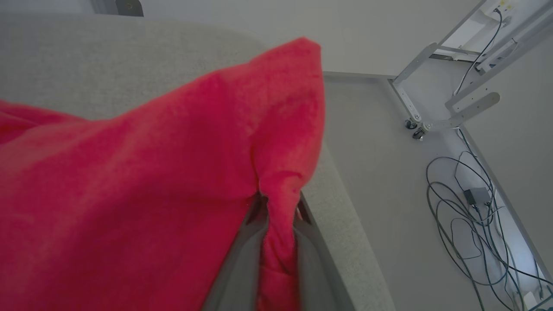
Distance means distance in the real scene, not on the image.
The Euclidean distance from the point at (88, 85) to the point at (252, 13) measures 44.7 cm.
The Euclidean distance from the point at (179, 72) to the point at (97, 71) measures 7.1 cm.
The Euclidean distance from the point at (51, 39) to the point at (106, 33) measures 4.8 cm.
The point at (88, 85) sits 17.9 cm from the camera.
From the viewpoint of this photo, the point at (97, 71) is 19.0 cm away.
